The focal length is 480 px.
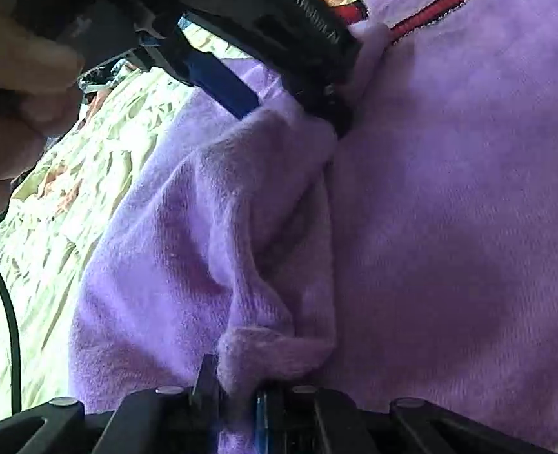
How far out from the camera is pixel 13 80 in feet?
0.427

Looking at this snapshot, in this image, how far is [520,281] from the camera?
4.93 inches

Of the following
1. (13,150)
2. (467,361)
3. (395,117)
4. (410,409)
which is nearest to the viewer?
(410,409)

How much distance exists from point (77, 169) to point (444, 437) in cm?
68.4

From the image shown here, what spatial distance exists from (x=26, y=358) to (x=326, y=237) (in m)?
0.316

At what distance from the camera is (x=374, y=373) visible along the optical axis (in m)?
0.140

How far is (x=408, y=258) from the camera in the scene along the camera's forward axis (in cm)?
15.6

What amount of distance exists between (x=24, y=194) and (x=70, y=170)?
0.207 metres

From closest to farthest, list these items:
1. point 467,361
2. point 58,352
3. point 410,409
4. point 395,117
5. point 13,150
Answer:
point 410,409 < point 467,361 < point 13,150 < point 395,117 < point 58,352

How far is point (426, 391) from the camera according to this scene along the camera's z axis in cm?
12.5

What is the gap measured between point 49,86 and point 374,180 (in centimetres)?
12.8

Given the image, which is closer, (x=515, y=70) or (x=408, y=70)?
(x=515, y=70)

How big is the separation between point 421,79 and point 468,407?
0.156 metres

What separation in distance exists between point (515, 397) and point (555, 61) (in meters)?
0.134

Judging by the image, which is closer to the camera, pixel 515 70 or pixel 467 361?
pixel 467 361

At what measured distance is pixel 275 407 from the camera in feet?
0.310

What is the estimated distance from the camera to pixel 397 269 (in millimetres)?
156

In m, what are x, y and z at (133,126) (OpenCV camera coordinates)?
(-0.187, -0.132, 0.598)

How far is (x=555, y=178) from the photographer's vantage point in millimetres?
137

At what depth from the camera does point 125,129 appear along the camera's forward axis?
614 mm

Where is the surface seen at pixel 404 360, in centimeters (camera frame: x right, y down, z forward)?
(3.8, 3.9, 13.6)

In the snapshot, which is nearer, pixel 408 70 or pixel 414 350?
pixel 414 350

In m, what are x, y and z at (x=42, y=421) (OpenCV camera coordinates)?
(-0.042, 0.035, 0.074)
